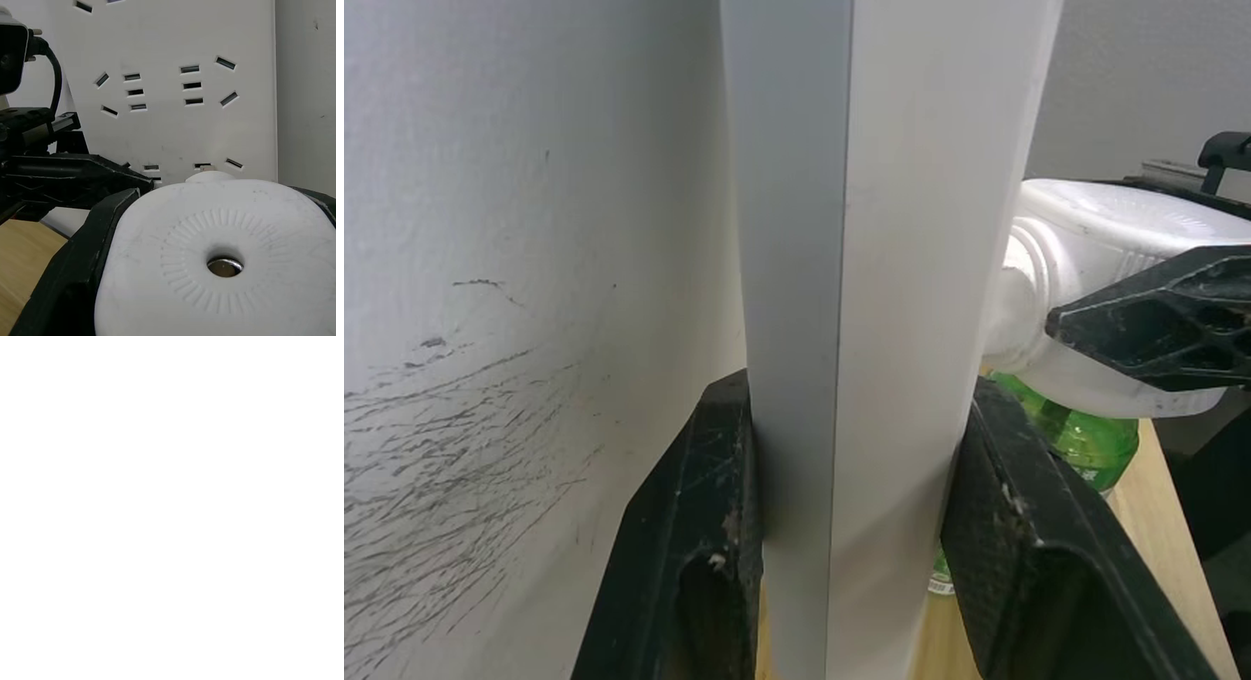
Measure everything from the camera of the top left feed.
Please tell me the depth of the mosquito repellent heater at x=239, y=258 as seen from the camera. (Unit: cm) 6.6 cm
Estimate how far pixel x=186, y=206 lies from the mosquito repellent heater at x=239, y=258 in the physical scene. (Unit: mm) 19 mm
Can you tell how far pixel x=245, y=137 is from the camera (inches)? 4.9 in
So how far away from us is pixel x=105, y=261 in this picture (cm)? 6.6 cm
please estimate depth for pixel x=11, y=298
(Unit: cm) 39.9 cm
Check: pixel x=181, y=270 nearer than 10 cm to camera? Yes
